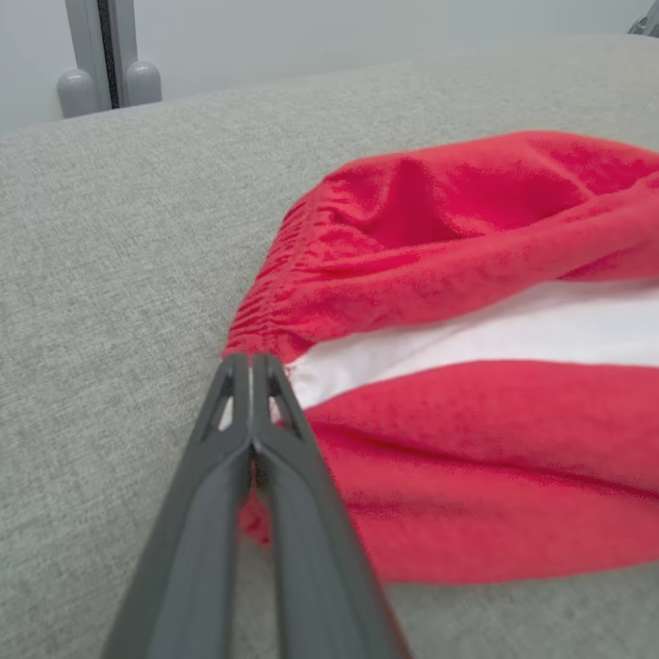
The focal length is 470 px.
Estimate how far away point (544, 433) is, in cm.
10.4
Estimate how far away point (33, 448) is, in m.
0.12
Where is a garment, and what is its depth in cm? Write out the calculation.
Position in the image: (563, 311)
Endpoints: (544, 131), (575, 572)
Size in the image = √((575 − 544)² + (572 − 131)²) = 442 px
Actual size ≈ 12.0 cm
Distance = focal length × actual size / size in the image = 470 × 12.0 / 442 = 12.8 cm
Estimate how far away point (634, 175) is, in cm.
14.1
